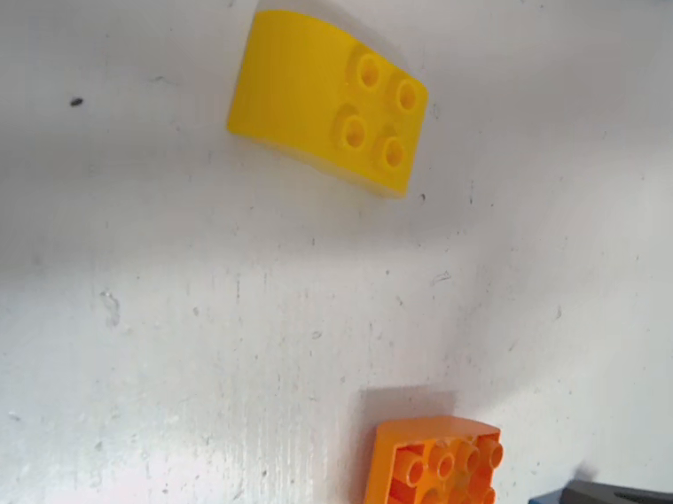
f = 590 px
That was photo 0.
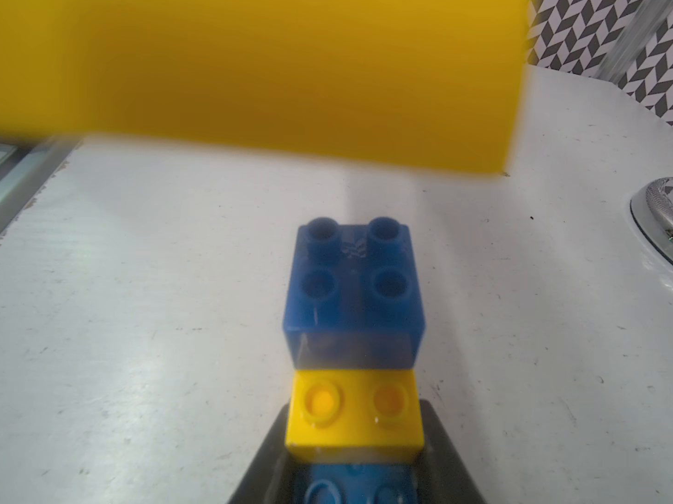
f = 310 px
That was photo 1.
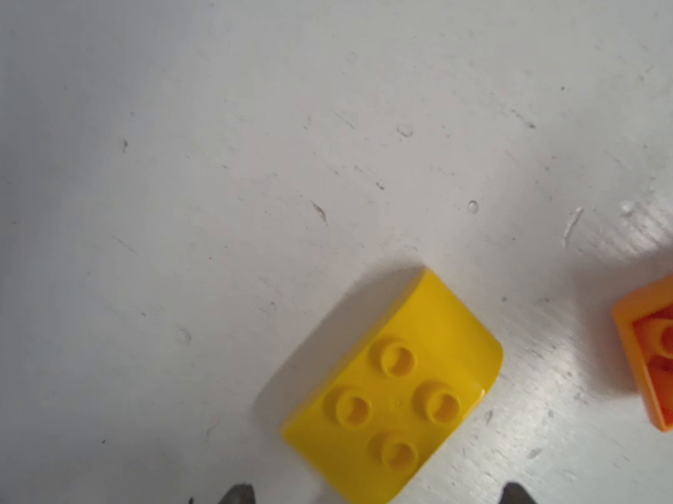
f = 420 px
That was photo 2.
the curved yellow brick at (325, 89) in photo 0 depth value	16 cm
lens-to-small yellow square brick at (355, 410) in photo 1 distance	7 cm
